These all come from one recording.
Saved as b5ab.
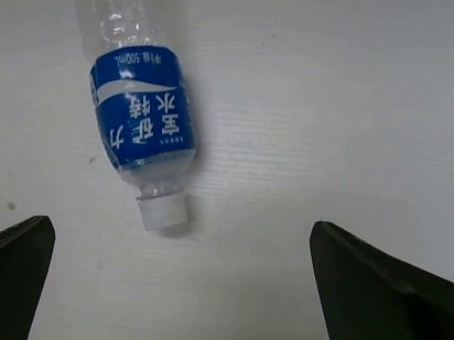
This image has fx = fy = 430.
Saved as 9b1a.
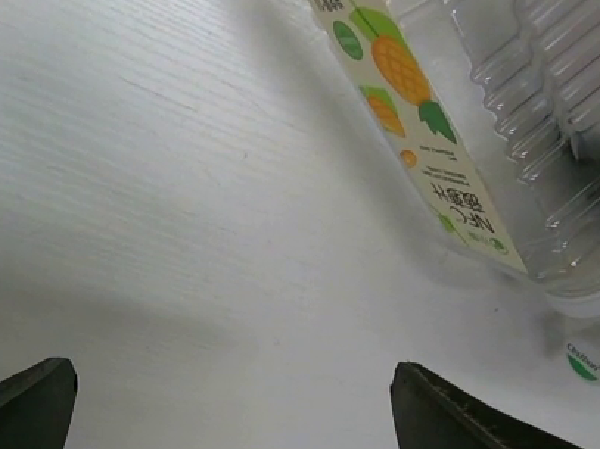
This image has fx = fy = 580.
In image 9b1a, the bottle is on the right.
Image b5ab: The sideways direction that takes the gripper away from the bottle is right.
